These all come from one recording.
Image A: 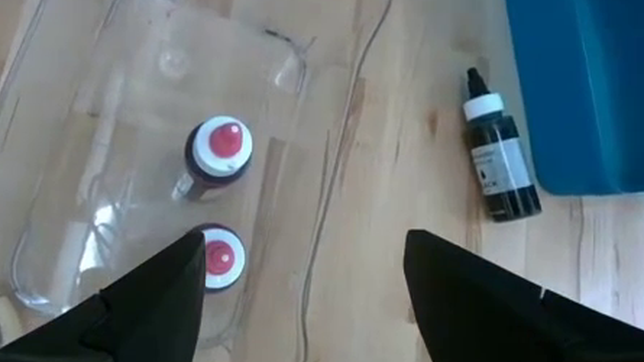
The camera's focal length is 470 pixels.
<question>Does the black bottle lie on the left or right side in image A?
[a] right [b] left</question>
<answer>[a] right</answer>
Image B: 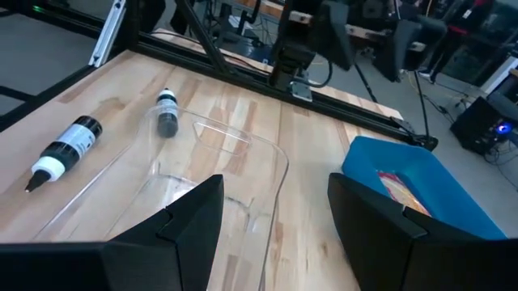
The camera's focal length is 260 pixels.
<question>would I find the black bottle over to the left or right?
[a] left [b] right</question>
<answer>[a] left</answer>
